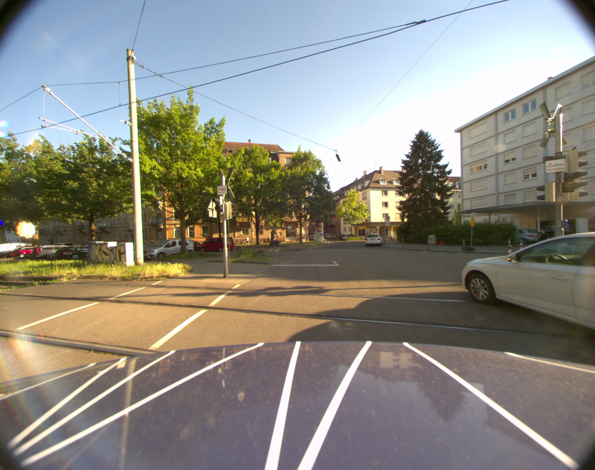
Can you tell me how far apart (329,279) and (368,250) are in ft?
43.4

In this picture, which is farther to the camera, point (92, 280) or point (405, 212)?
point (405, 212)

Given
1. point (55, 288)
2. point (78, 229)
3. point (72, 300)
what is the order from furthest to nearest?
point (78, 229) → point (55, 288) → point (72, 300)

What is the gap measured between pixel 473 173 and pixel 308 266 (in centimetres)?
3849

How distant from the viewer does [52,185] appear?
1833 centimetres

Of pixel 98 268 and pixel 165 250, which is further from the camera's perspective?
pixel 165 250

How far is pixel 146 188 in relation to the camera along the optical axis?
13038 millimetres

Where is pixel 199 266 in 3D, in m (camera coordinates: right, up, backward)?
(-5.94, -1.73, -12.46)

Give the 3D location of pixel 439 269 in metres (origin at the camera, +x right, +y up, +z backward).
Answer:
(6.00, -1.36, -8.86)

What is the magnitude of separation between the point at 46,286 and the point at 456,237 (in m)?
29.6

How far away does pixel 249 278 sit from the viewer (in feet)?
28.4

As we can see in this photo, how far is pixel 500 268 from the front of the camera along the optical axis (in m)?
3.87

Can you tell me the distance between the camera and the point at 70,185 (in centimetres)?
1937

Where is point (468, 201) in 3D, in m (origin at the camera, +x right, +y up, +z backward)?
(28.73, 6.05, -35.29)

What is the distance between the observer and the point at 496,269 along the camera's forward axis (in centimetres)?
395

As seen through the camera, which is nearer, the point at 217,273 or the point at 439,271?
the point at 439,271

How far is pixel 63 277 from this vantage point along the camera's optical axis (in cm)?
910

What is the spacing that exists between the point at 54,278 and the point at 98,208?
12.3 m

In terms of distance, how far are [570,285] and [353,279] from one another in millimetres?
4883

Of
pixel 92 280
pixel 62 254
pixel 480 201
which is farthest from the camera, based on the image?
pixel 480 201

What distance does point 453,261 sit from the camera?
11197mm

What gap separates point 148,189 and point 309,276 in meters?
12.0

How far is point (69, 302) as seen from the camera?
19.3ft
